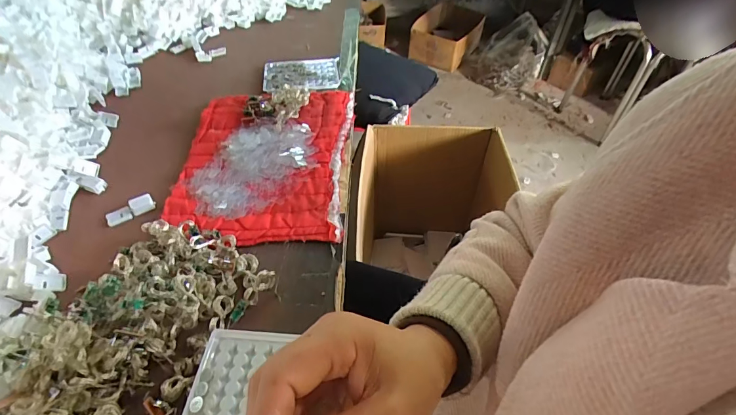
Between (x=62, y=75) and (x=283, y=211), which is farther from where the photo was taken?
(x=62, y=75)

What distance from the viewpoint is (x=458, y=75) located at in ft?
6.878

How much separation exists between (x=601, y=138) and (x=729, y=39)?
0.697 m

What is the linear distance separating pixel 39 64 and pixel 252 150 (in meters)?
0.356

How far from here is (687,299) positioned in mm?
156

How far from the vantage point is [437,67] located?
2.125m

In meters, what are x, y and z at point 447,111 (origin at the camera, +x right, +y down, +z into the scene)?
(0.389, -0.469, 1.889)

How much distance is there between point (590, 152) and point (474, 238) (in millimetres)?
1532

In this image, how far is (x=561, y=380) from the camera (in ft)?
0.620

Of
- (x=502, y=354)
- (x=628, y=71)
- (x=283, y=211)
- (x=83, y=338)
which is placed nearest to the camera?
(x=502, y=354)

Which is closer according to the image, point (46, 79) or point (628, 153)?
point (628, 153)

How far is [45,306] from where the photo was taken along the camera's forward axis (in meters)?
0.380

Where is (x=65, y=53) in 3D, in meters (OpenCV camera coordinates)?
(-0.495, -0.252, 0.634)

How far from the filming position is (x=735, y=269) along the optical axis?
5.79 inches

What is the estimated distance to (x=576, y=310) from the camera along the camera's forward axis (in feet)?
0.735

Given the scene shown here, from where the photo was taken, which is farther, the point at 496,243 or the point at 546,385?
the point at 496,243

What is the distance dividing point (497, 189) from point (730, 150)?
3.115 ft

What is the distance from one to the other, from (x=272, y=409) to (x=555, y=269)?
17.1cm

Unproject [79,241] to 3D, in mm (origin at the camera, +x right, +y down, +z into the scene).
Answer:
(-345, 41, 463)

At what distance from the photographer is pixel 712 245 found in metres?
0.186

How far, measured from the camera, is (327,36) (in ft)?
2.671

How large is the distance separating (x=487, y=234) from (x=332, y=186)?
228 mm

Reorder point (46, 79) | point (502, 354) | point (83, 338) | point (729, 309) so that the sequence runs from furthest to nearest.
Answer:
point (46, 79) → point (83, 338) → point (502, 354) → point (729, 309)
